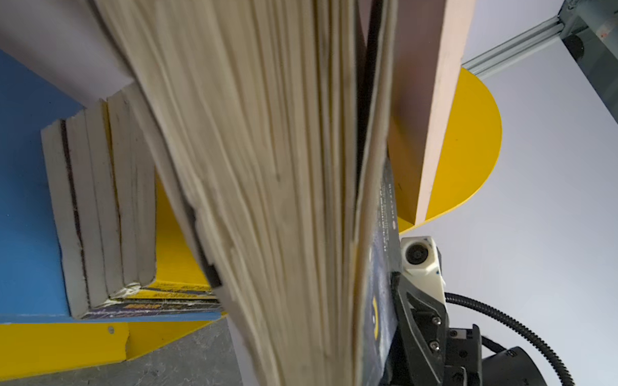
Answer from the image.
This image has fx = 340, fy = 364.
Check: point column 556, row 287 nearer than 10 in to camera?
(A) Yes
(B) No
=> B
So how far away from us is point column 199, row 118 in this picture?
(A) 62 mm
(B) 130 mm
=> A
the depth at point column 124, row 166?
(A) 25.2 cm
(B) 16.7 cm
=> A
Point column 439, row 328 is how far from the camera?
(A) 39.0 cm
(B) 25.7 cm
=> B
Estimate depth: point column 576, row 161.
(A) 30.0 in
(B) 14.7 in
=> A
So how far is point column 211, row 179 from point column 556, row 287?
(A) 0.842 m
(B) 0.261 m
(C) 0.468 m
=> A
